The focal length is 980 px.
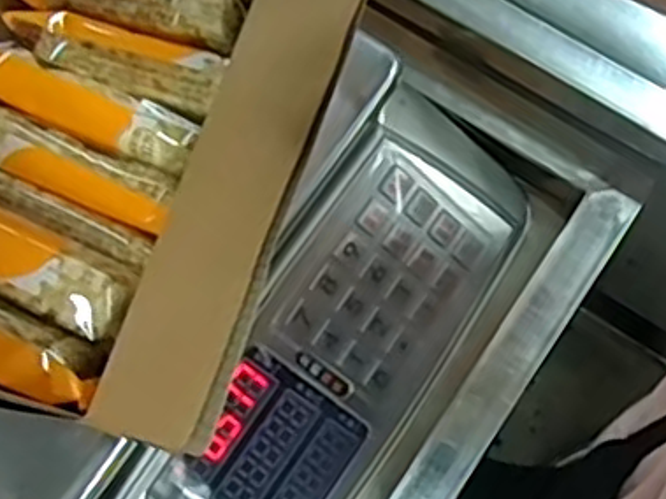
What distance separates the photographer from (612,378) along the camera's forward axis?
1.051 meters

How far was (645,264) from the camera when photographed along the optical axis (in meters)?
1.088

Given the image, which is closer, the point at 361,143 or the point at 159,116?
the point at 159,116

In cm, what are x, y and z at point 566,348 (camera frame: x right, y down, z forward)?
(25.4, 10.8, 105.1)

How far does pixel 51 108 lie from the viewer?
42.4 cm

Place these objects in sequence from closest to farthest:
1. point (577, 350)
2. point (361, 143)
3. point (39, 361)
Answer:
1. point (39, 361)
2. point (361, 143)
3. point (577, 350)

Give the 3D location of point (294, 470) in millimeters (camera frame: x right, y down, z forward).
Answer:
(-21, 119, 524)

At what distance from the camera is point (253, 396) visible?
1.672ft

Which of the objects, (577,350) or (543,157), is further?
(577,350)

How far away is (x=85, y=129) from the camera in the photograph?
42.0 cm

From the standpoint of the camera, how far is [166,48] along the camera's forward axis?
16.56 inches

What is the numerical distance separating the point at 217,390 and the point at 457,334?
288mm

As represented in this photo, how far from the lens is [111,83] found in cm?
42.6

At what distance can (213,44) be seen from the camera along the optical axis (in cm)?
41.7

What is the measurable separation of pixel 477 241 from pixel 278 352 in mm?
131

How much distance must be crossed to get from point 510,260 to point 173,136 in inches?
9.43

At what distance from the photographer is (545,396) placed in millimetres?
1063

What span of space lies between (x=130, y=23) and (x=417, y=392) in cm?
25.3

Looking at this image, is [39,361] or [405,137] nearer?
[39,361]

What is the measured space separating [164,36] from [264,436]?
0.215 meters

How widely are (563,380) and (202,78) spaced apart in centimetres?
74.5

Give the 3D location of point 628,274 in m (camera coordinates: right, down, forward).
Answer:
(0.333, 0.029, 1.091)

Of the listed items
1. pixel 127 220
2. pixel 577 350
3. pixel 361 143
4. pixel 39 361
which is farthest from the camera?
pixel 577 350
